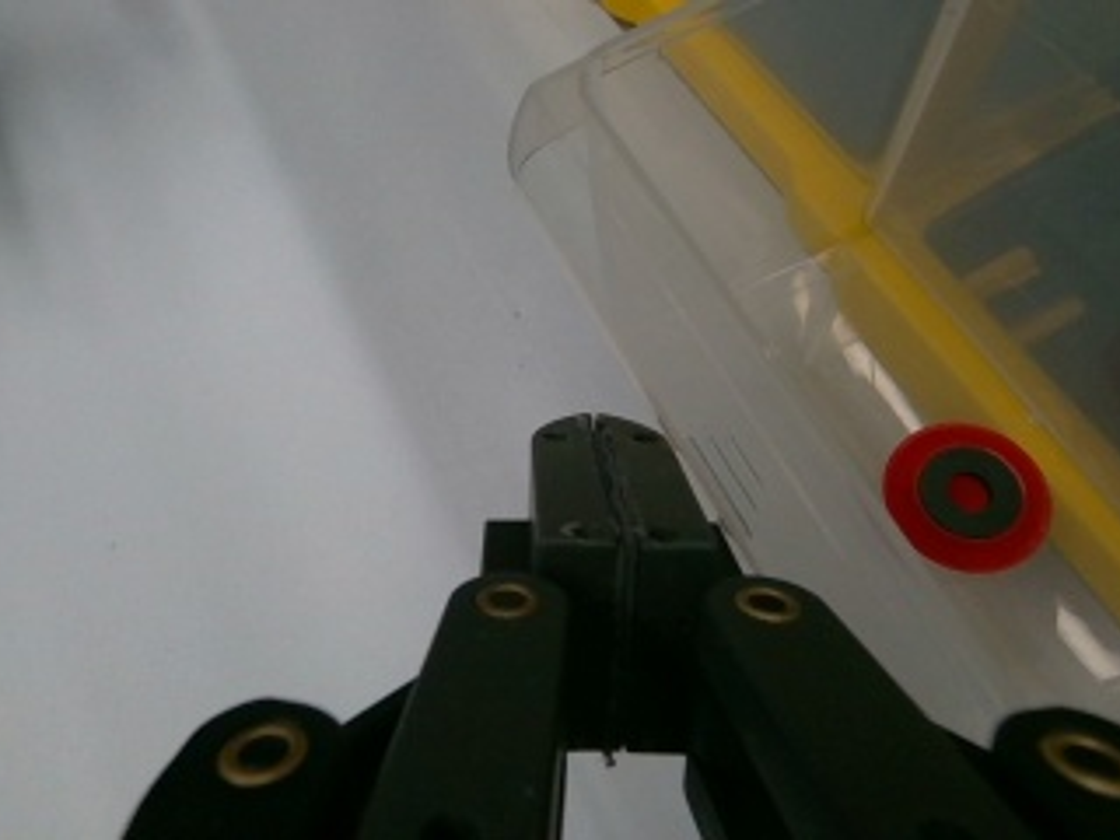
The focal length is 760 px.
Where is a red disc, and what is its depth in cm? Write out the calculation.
Position in the image: (936, 498)
Opposite edges: (917, 549), (1018, 448)
Span in the image = √((1018 − 917)² + (549 − 448)²) = 143 px
Actual span ≈ 2.9 cm
Depth = focal length × actual span ÷ span in the image = 760 × 2.9 ÷ 143 = 15.4 cm
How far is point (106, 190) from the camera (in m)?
0.26
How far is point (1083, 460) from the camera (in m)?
0.15
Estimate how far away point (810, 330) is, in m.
0.19
